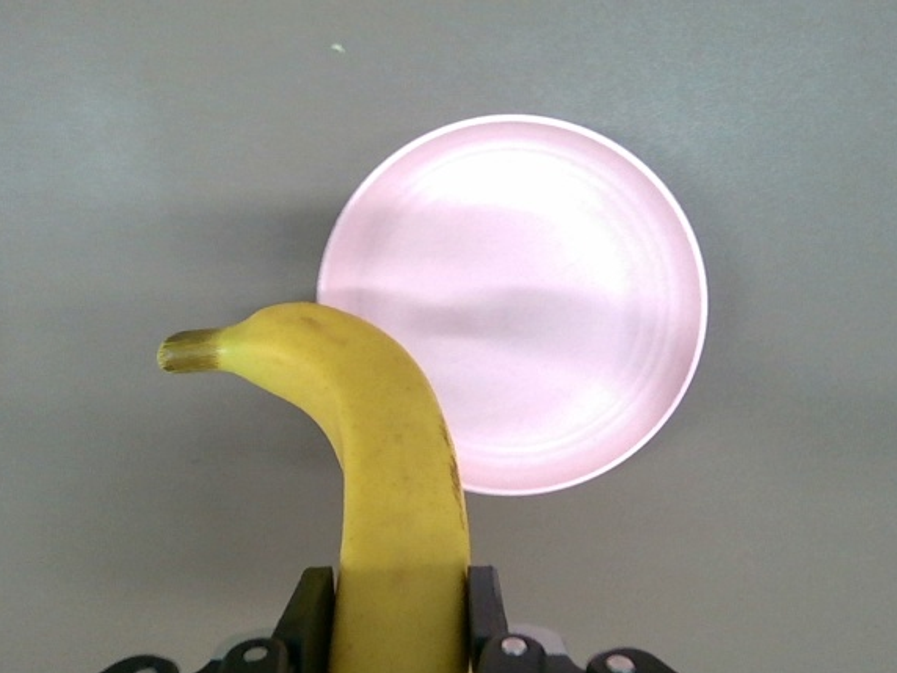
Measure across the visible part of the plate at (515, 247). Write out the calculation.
Physical span ≈ 19.5 cm
Opposite edges: (412, 141), (647, 441)
Span in pixels = √((647 - 412)² + (441 - 141)²) = 381 px
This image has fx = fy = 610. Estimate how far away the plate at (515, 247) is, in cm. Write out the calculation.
Distance from the camera = focal length · physical span / span in pixels = 610 · 19.5 / 381 = 31.2 cm
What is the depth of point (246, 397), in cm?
37.4
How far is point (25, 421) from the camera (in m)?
0.404
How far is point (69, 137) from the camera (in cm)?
33.9
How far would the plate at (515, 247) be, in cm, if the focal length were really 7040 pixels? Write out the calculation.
Distance from the camera = focal length · physical span / span in pixels = 7040 · 19.5 / 381 = 360.3 cm
